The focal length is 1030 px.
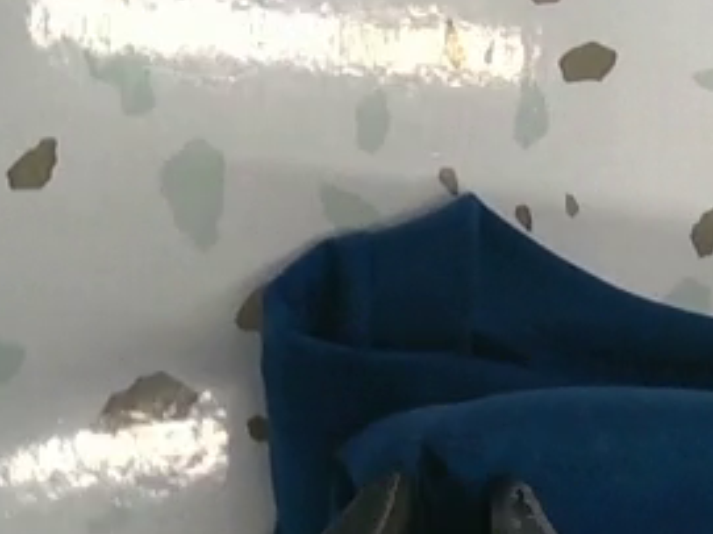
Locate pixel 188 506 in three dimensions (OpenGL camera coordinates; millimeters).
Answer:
(-32, -47, -204)

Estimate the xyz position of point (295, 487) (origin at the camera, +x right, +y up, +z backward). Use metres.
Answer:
(-0.011, -0.041, -0.193)

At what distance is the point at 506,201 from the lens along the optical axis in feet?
0.706

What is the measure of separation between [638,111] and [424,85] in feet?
0.168

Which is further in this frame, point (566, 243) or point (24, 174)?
point (566, 243)

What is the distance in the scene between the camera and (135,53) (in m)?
0.185

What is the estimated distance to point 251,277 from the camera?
0.655 ft

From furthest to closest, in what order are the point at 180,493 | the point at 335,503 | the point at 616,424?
the point at 180,493, the point at 335,503, the point at 616,424

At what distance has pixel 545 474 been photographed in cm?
15.1

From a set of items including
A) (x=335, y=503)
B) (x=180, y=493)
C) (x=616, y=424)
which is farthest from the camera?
(x=180, y=493)

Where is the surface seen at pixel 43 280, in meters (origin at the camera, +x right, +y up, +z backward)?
(-0.054, -0.003, -0.188)

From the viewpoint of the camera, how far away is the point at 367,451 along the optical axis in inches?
6.12

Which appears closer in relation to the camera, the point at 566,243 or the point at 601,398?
the point at 601,398

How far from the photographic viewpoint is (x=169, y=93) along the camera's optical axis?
7.43 inches

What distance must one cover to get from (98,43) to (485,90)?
0.074 m

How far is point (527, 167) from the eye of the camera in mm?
215

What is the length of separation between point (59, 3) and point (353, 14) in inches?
2.02

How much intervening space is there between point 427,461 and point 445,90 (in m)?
0.086

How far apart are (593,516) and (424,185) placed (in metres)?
0.081

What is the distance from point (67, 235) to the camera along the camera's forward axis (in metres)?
0.187

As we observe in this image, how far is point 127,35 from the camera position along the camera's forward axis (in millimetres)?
184

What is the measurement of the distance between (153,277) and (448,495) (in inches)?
2.99

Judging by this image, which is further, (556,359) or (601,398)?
(556,359)
